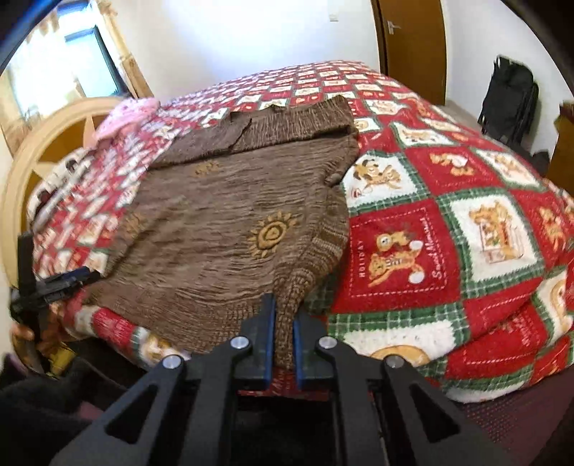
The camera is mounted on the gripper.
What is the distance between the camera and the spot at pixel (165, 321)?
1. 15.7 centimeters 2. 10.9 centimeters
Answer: 1. 15.7 centimeters
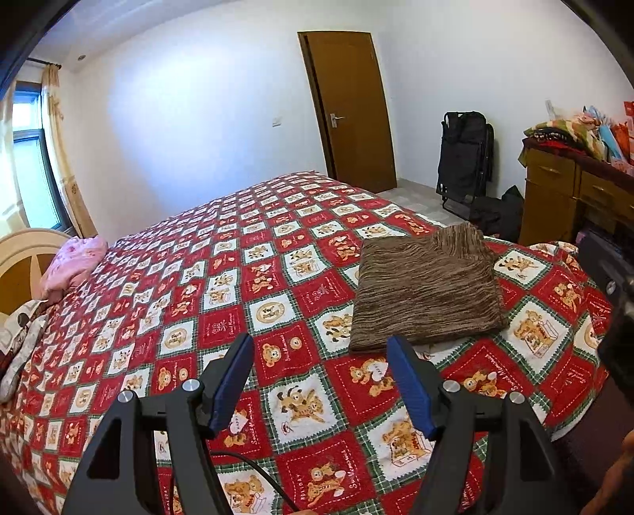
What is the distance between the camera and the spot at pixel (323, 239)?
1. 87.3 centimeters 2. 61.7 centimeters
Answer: 2. 61.7 centimeters
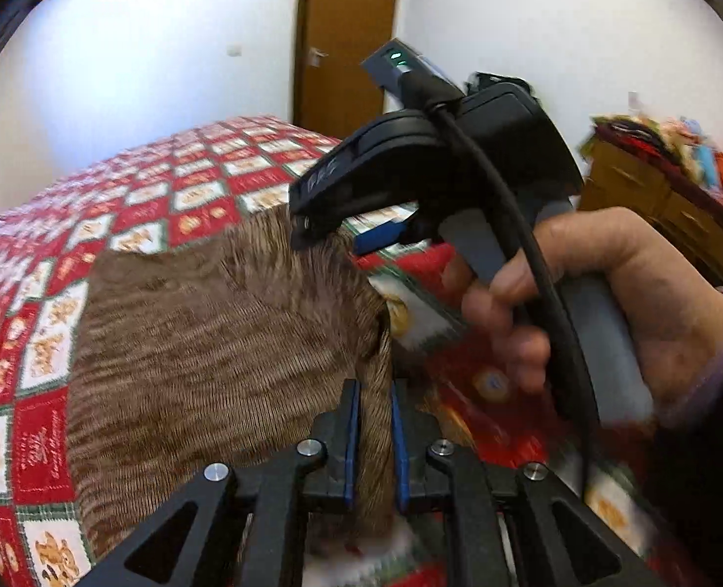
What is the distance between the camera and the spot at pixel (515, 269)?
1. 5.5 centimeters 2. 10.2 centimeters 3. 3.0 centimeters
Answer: 2. 10.2 centimeters
